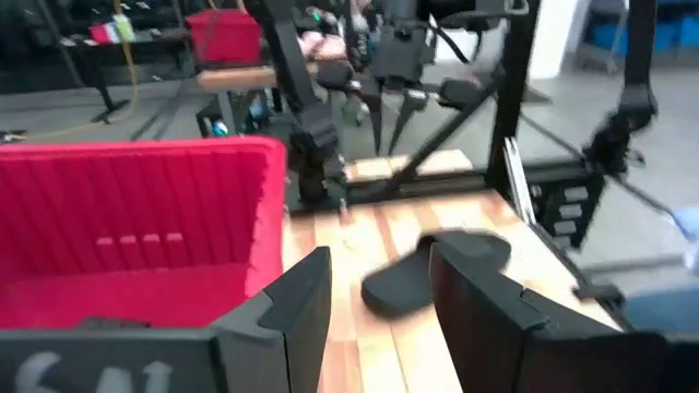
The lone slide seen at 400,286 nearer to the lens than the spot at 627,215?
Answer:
Yep
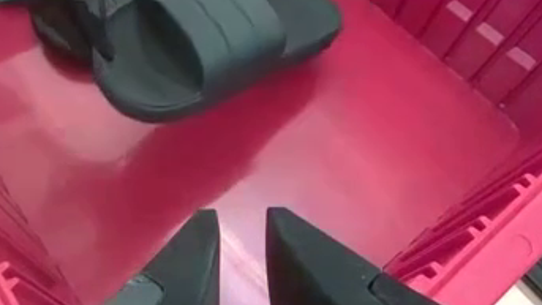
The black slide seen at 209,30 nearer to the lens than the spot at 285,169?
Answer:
Yep
